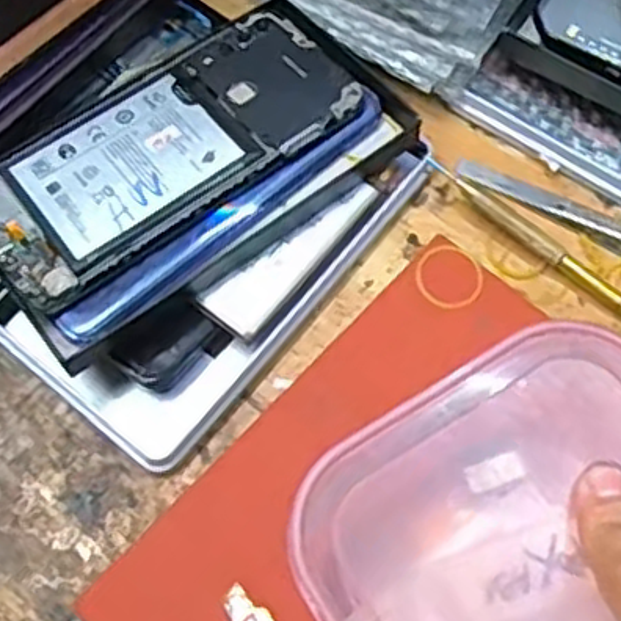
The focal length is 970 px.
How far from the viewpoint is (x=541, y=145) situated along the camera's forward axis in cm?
42.0

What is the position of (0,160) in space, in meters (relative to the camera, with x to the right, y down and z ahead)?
(-0.128, -0.062, 0.390)

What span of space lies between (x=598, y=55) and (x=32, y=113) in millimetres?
240

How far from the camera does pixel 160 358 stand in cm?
37.5

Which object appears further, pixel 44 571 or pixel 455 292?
pixel 455 292

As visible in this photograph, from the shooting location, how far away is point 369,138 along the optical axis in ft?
1.316

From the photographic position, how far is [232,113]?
1.298 ft

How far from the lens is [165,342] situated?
14.74 inches

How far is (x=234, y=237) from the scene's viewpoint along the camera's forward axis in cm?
38.1

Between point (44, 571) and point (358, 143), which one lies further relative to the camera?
point (358, 143)

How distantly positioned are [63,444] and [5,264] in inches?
2.84

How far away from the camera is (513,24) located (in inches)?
16.21

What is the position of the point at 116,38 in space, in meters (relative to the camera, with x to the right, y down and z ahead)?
(-0.088, -0.124, 0.427)

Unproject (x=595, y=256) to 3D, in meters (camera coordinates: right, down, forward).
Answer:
(0.119, -0.023, 0.411)

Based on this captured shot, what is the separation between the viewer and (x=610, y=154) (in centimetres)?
41.3

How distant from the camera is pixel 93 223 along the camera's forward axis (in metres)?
0.370

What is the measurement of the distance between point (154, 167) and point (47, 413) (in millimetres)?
104

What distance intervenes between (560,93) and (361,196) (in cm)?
10.6

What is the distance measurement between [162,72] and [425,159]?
0.119 m

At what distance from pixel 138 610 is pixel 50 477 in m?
0.060
